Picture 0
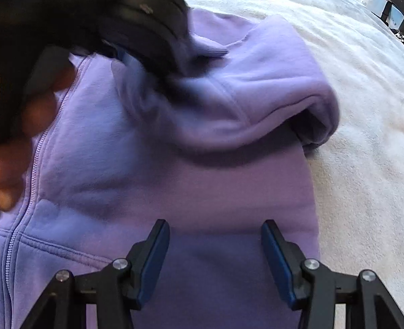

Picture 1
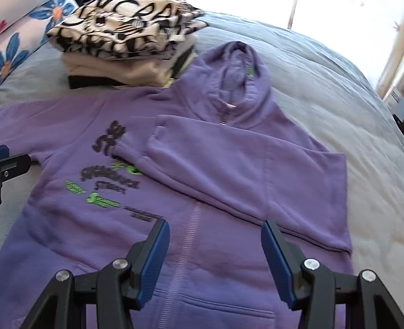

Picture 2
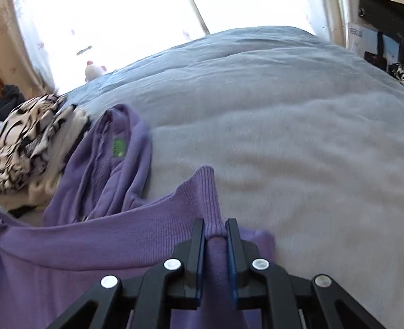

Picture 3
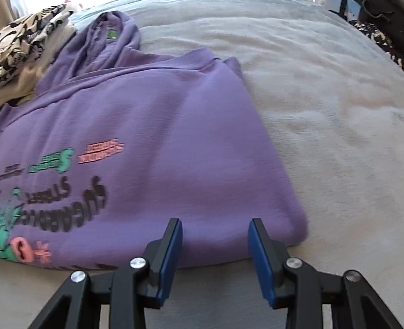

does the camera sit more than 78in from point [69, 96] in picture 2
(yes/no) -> No
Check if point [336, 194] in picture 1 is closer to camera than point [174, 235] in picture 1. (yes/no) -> No
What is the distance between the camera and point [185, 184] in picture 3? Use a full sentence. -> The distance from the camera to point [185, 184] in picture 3 is 5.8in.
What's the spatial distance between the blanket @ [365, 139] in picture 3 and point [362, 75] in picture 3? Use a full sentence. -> distance from the blanket @ [365, 139] in picture 3 to point [362, 75] in picture 3 is roughly 6.5in
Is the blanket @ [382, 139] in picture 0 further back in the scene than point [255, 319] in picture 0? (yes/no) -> Yes
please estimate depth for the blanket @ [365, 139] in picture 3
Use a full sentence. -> The blanket @ [365, 139] in picture 3 has a depth from the camera of 6.8in.
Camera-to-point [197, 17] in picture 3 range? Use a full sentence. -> The depth of point [197, 17] in picture 3 is 15.2in.
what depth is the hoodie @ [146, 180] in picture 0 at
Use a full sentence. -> From the lens, the hoodie @ [146, 180] in picture 0 is about 4.9in away.
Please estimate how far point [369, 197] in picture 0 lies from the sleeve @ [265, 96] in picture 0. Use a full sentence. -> Point [369, 197] in picture 0 and the sleeve @ [265, 96] in picture 0 sit about 4.4in from each other.
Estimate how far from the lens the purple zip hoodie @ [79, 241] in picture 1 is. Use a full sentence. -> Looking through the camera, the purple zip hoodie @ [79, 241] in picture 1 is about 7.6in away.
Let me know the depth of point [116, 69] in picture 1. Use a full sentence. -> As far as I can tell, point [116, 69] in picture 1 is 13.7in from the camera.
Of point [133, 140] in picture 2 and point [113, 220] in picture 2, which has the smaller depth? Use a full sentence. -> Point [133, 140] in picture 2 and point [113, 220] in picture 2 differ in depth, and the closer of them is point [113, 220] in picture 2.
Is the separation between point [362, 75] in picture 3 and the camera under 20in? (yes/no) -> Yes
